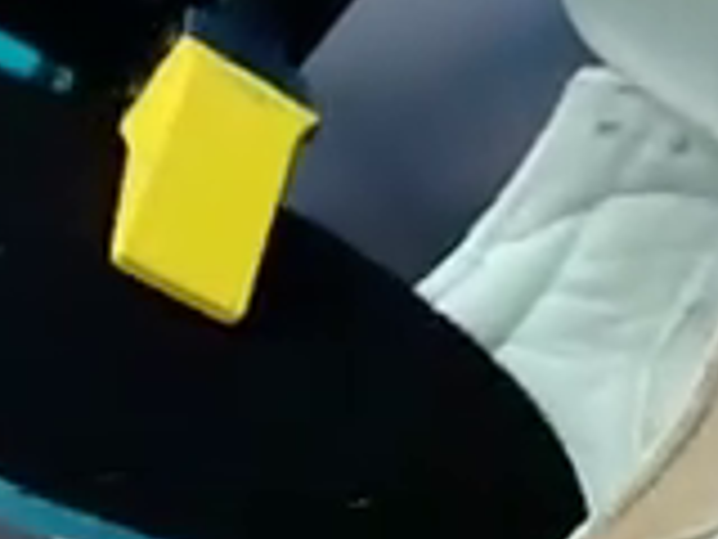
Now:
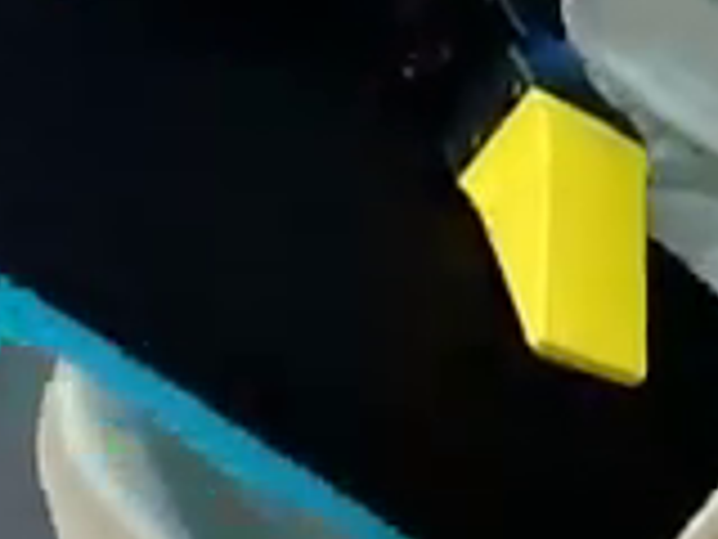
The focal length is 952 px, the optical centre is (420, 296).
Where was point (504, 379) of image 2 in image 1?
moved
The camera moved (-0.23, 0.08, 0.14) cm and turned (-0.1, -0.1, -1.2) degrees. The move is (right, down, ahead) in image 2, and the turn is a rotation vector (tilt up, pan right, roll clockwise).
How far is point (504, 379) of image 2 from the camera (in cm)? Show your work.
Same point in image 1: it moved, so can't triangulate
Estimated depth ≈ 11.9 cm
